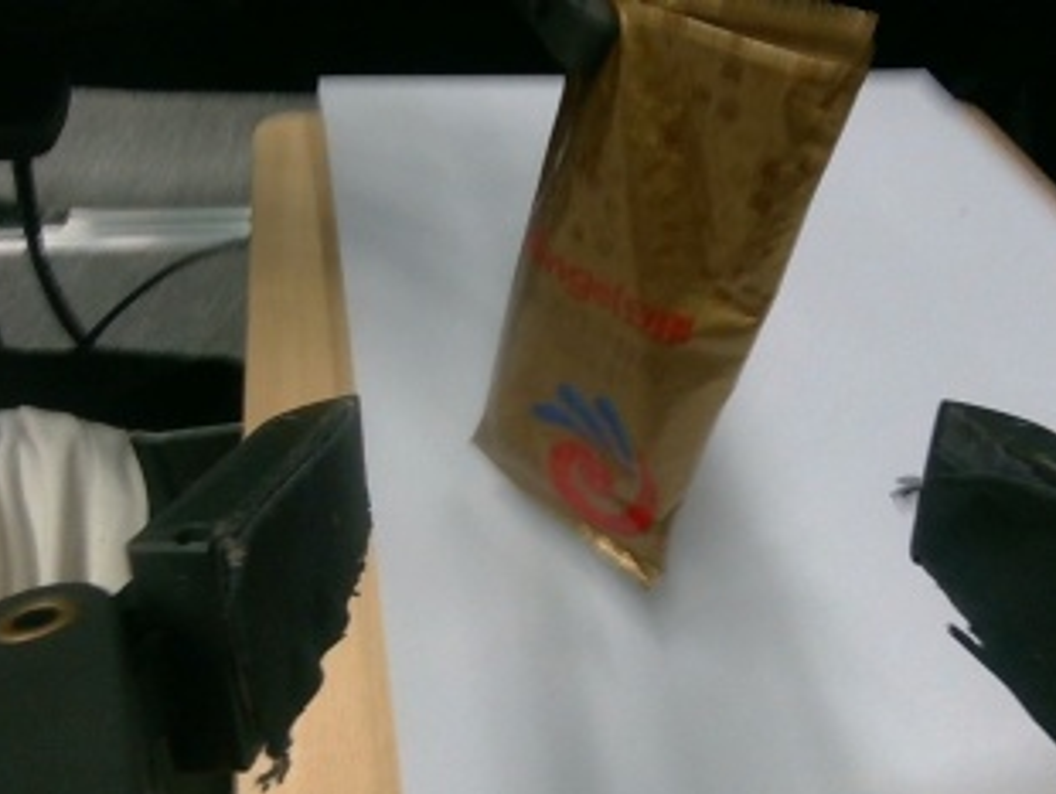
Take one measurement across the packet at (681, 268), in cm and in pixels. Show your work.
Real size ≈ 7.5 cm
Edges: (534, 208), (767, 303)
Size in pixels = √((767 − 534)² + (303 − 208)²) = 252 px
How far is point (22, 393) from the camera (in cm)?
38.5
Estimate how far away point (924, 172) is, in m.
0.536
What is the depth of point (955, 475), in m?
0.086
